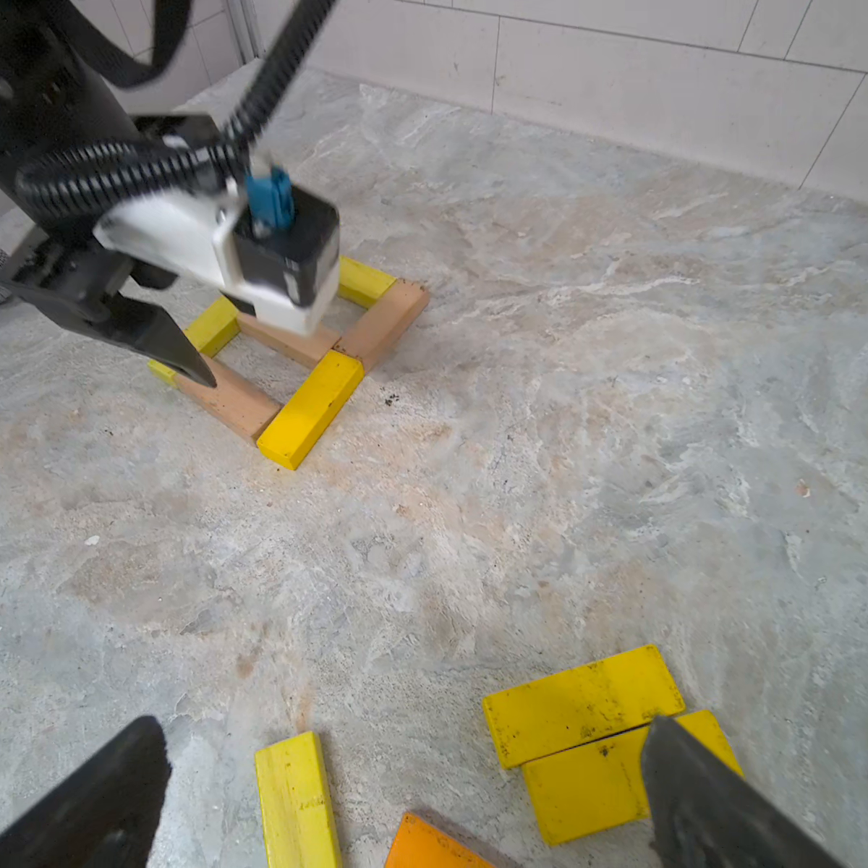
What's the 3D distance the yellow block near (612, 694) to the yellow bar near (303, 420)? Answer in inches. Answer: 9.3 inches
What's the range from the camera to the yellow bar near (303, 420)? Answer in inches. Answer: 13.3 inches
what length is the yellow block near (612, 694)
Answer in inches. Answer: 3.6 inches
